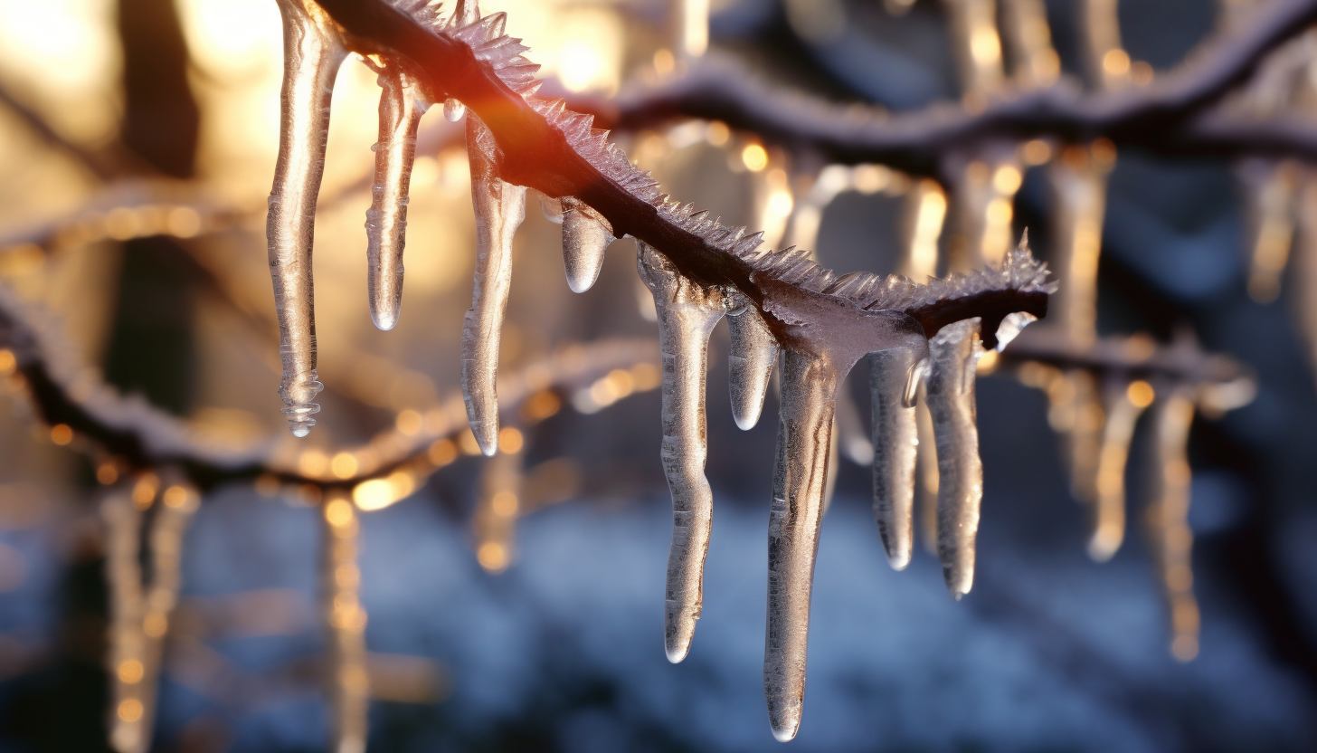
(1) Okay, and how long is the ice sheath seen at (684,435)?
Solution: Approx. 0.078 m
